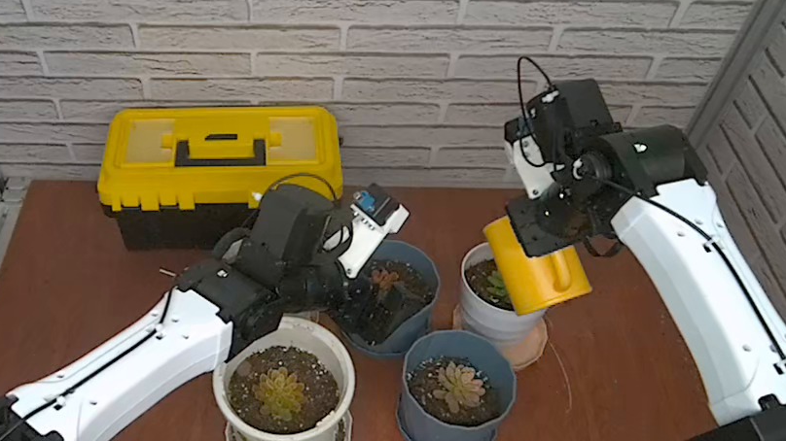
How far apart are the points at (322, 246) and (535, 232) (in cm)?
23.9
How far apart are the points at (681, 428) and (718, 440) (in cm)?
52.9
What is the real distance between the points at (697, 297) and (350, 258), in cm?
31.2
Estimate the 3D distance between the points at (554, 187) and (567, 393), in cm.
44.1
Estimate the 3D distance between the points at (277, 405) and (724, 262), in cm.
49.9
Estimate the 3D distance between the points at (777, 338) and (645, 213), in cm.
12.3
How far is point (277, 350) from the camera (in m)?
0.910
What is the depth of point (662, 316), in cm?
106.9
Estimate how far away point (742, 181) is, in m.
1.065
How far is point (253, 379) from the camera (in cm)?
87.7
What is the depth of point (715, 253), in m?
0.519
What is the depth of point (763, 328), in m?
0.492
